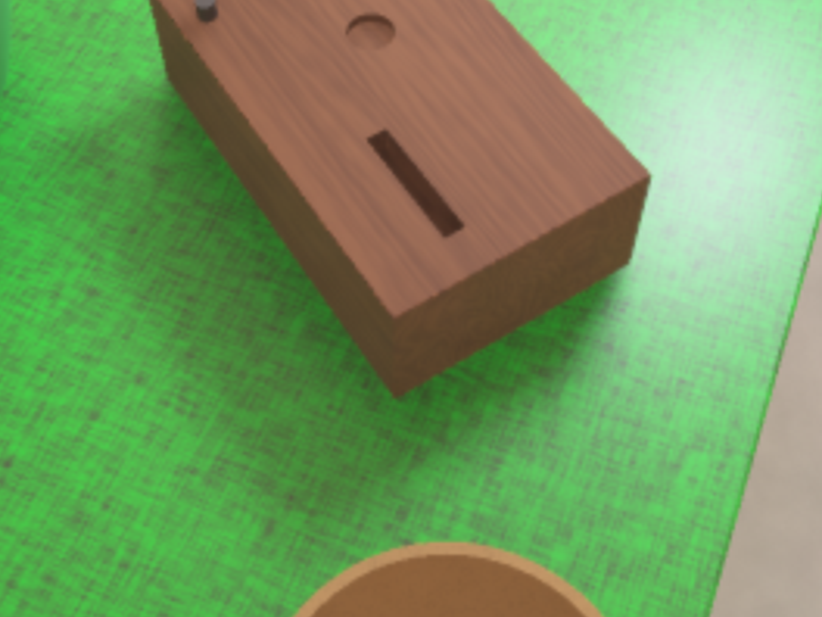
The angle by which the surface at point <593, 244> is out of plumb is 0 degrees.
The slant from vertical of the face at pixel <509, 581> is 21 degrees.
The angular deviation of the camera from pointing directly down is 31 degrees.
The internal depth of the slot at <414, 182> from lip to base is 1.2 centimetres.
